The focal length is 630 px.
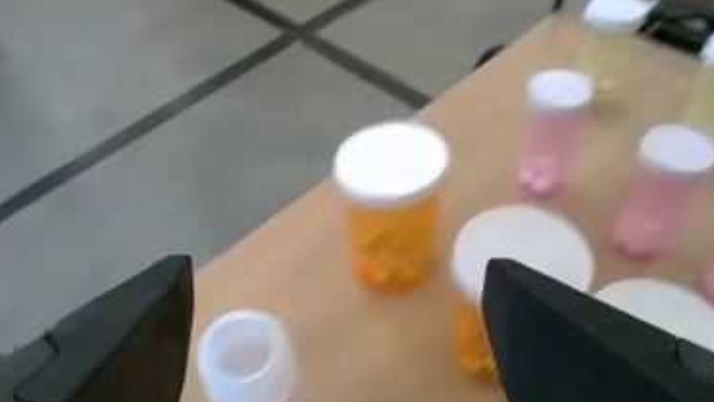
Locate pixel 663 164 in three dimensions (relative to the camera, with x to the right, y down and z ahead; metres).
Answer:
(0.119, -0.015, 0.257)

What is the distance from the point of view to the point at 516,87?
15.14 inches

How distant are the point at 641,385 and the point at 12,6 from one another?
9.403 feet

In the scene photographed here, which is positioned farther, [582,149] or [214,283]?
[582,149]

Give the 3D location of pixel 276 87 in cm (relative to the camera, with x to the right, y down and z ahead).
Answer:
(-26.0, -36.0, 195.1)

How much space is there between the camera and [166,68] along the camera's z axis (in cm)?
205.8

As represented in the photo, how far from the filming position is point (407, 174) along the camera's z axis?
0.805 feet

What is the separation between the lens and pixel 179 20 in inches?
88.30

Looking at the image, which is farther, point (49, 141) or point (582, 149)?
point (49, 141)

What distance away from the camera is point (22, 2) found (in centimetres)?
242.1

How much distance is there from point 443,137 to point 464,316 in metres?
0.145

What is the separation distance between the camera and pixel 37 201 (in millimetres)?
1671

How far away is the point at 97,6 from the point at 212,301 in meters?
2.424

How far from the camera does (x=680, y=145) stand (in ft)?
0.852

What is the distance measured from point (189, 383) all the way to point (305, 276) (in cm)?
7.2

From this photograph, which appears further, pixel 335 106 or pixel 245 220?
pixel 335 106

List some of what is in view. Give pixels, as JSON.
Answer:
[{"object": "clear bottles", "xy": [247, 364]}]

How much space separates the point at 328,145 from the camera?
1.767 metres
